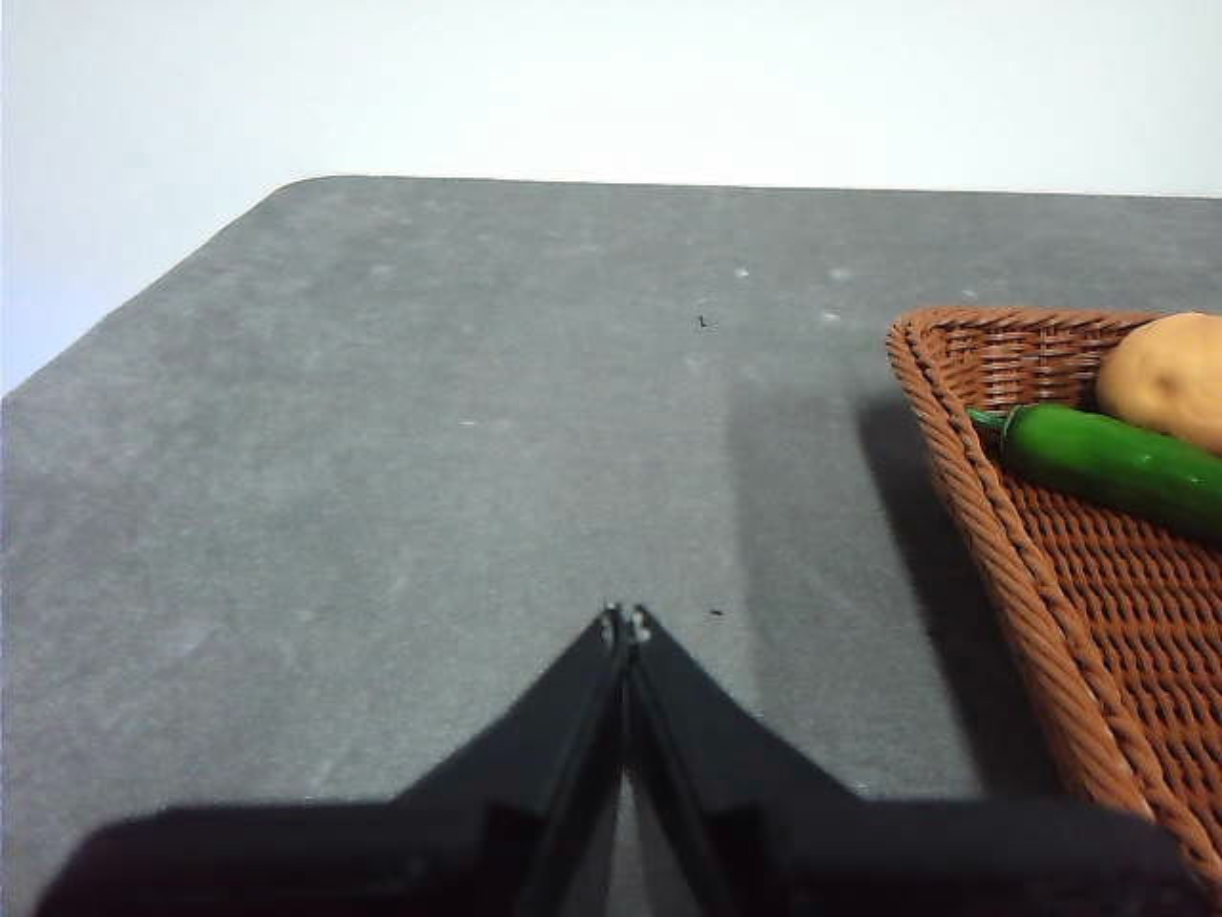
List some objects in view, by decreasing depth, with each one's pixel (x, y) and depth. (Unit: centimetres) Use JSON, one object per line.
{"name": "tan potato", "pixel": [1165, 375], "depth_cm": 32.5}
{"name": "green cucumber", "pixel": [1100, 459], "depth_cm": 31.0}
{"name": "brown wicker basket", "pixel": [1112, 621], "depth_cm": 27.7}

